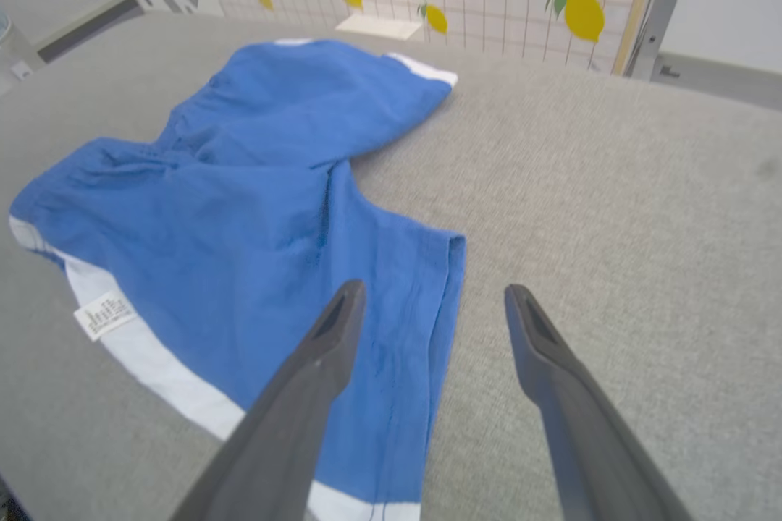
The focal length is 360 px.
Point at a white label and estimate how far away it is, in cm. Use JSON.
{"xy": [106, 313], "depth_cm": 21.1}
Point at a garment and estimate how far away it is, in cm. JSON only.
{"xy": [216, 219], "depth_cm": 21.3}
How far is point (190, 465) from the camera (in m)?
0.17
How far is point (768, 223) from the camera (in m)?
0.20
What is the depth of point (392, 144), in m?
0.28
